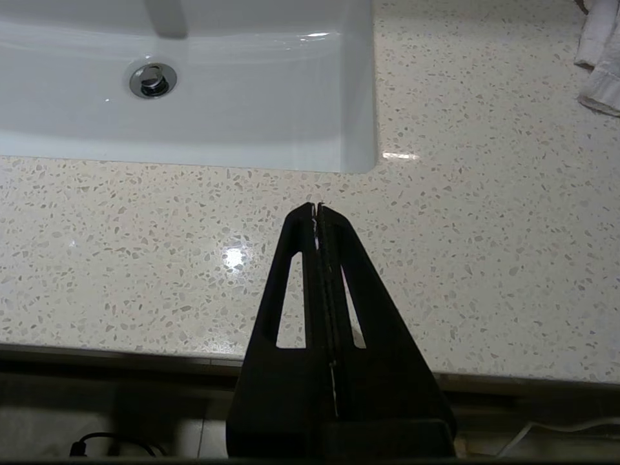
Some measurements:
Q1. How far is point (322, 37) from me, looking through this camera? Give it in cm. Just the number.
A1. 48.0

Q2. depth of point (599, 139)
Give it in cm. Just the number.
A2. 27.1

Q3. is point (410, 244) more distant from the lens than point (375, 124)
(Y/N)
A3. N.

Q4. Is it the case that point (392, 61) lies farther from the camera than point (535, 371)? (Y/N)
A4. Y.

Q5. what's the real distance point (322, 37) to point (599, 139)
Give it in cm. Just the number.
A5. 31.5

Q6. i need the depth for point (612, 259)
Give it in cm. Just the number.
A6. 23.0

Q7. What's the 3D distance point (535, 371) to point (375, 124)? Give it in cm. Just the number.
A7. 16.8

